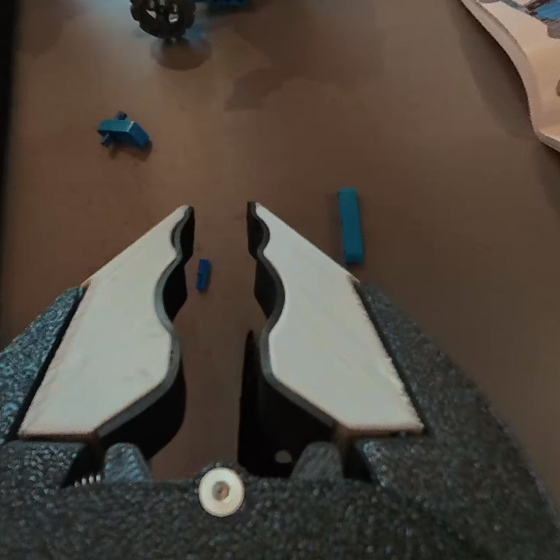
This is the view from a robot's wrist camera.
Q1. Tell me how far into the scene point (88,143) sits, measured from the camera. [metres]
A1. 0.22 metres.

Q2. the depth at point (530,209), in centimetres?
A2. That's 20 centimetres.

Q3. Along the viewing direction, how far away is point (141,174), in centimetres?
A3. The camera is 21 centimetres from point (141,174).

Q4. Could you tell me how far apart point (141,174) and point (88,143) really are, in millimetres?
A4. Looks like 45 millimetres.

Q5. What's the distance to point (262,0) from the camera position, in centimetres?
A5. About 24 centimetres from the camera.

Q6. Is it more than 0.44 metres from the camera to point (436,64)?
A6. No

